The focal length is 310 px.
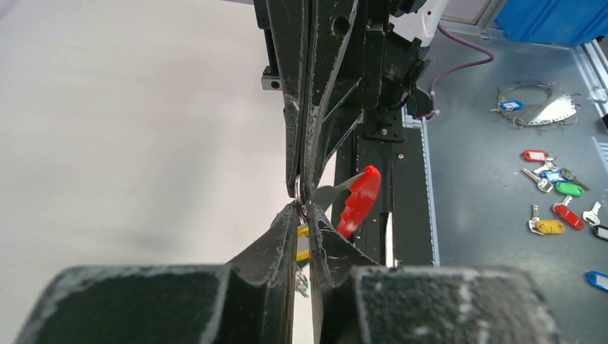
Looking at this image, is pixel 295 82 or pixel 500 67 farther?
pixel 500 67

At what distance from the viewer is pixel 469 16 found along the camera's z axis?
28.96 inches

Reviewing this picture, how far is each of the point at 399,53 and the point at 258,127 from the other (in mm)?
259

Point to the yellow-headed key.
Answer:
(304, 241)

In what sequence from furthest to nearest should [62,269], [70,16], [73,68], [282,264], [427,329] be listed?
1. [70,16]
2. [73,68]
3. [62,269]
4. [282,264]
5. [427,329]

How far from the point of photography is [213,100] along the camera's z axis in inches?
22.13

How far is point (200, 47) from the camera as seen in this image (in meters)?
0.627

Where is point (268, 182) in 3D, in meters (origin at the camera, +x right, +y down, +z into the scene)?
(-0.059, 0.014, 0.491)

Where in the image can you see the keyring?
(297,188)

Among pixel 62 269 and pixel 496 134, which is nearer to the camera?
pixel 62 269

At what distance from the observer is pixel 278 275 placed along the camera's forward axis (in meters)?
0.072

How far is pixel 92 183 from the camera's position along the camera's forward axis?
0.463m

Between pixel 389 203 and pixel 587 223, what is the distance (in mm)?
328

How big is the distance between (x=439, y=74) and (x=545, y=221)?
34.2 cm

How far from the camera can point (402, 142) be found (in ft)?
1.787

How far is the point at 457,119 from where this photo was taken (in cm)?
58.6

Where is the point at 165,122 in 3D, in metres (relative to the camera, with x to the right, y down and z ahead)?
(-0.242, -0.087, 0.529)

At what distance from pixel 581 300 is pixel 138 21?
36.57 inches

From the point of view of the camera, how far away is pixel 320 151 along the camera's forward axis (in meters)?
0.154
